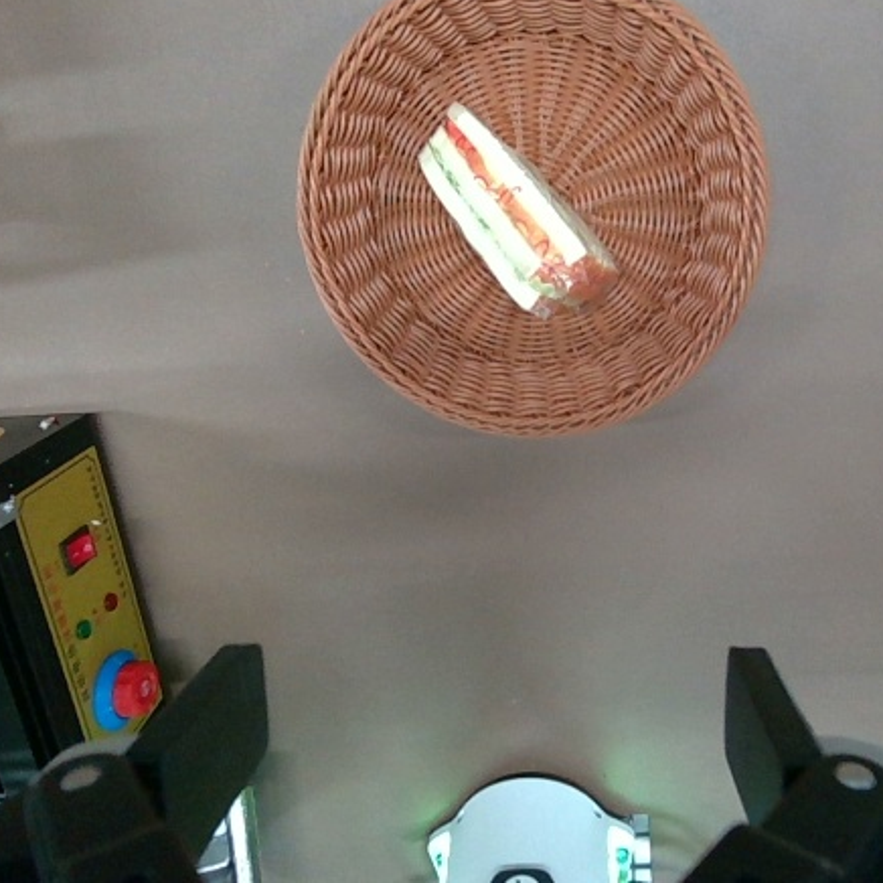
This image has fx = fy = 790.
| the sandwich span across | 2.1 inches. |
